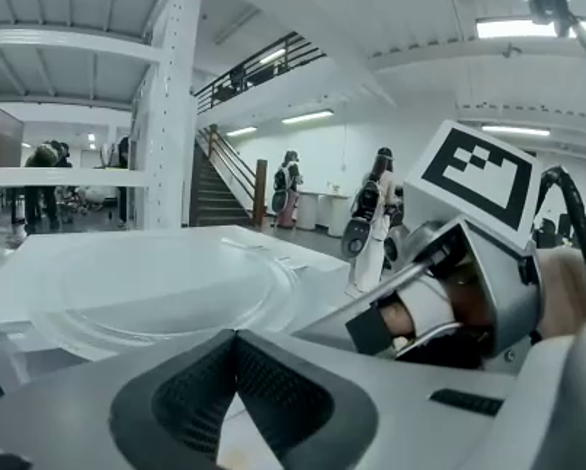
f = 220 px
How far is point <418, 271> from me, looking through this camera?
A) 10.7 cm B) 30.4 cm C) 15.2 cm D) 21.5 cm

A) 10.7 cm

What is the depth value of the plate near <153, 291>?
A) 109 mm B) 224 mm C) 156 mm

C) 156 mm

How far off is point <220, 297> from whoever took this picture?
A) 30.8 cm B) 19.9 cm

B) 19.9 cm

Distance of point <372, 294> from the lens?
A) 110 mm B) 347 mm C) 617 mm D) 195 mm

A) 110 mm

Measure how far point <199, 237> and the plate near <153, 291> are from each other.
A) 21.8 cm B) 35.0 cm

A) 21.8 cm

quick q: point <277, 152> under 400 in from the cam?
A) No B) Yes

B) Yes

